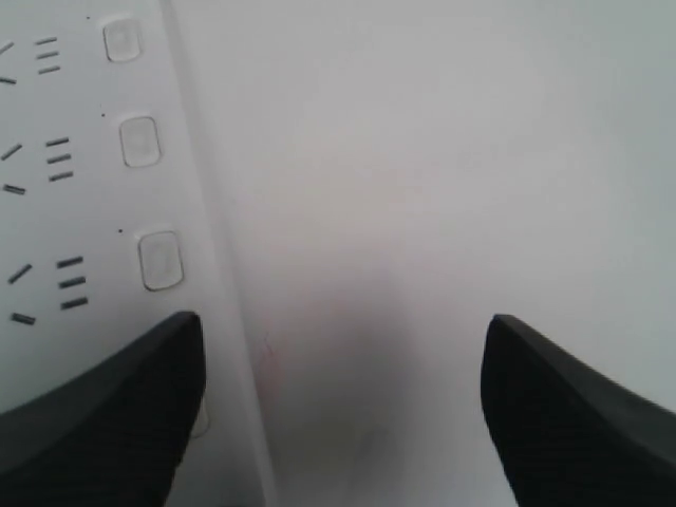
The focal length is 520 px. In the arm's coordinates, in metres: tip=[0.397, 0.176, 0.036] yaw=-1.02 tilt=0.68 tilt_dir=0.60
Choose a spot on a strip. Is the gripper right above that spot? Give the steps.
Strip: at (26, 268)
Going straight down, the gripper lands at: (343, 384)
Offset right in the image ≈ -0.092 m
Offset up in the image ≈ 0.030 m
Image right, in the arm's axes = (cos(yaw), sin(yaw)) = (cos(-1.02), sin(-1.02)) = (0.523, -0.852)
Image up, in the arm's axes = (-sin(yaw), cos(yaw)) = (0.852, 0.523)
Move = offset right × image right + offset up × image up = -0.092 × (0.523, -0.852) + 0.030 × (0.852, 0.523) = (-0.023, 0.094) m
Target = tip + move = (0.397, 0.176) + (-0.023, 0.094) = (0.374, 0.270) m
Length of the move = √((-0.023)² + 0.094²) = 0.097 m
Lined up (within 0.02 m)? 0.097 ≥ 0.02, so no
